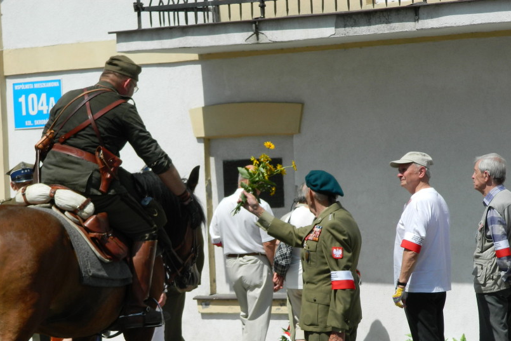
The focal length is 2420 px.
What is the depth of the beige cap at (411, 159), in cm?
1548.0
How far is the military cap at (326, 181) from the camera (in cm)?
1366.0
